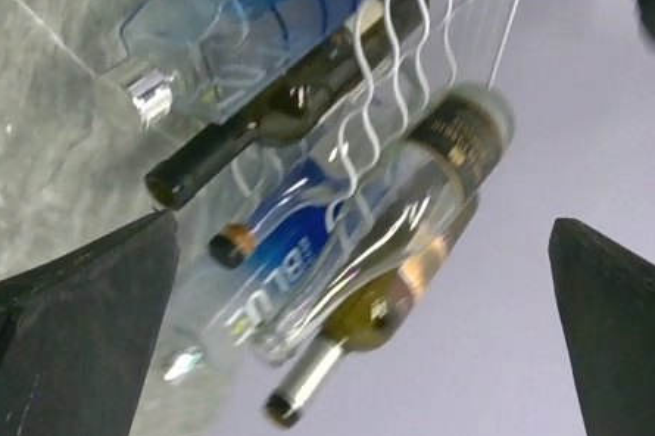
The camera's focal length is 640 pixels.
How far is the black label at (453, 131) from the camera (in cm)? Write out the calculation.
Real span ≈ 7.3 cm
Opposite edges: (431, 110), (492, 169)
Apparent span = sqrt((492 - 431)^2 + (169 - 110)^2) = 85 px
Distance = focal length * real span / apparent span = 640 * 7.3 / 85 = 55.0 cm
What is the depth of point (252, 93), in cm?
35.7
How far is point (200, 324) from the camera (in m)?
0.498
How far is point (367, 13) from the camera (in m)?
0.479
